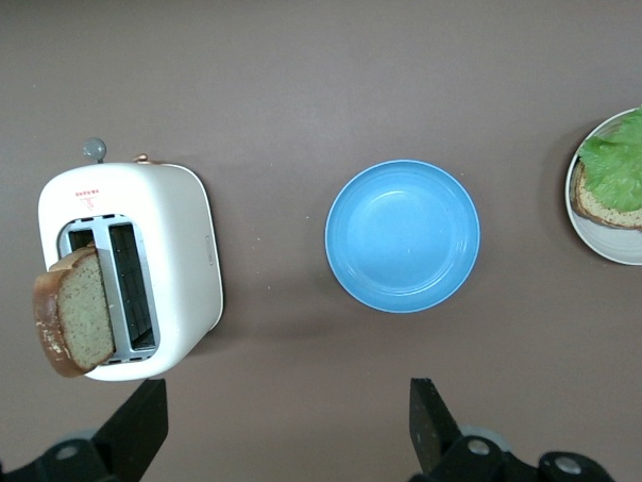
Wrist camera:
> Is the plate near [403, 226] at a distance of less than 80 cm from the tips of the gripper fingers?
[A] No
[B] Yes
B
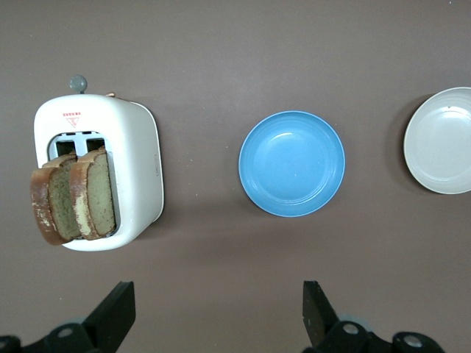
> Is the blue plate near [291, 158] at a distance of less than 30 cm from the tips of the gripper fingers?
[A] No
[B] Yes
A
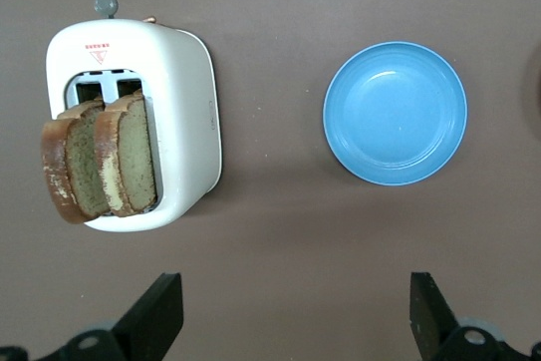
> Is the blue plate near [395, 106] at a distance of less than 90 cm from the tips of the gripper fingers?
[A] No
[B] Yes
B
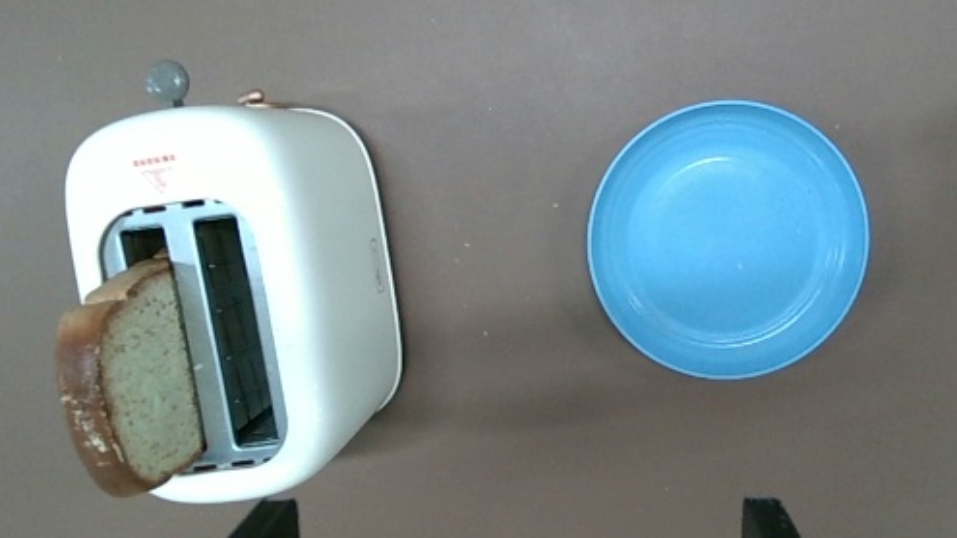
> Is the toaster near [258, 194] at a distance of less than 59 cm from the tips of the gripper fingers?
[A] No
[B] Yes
B
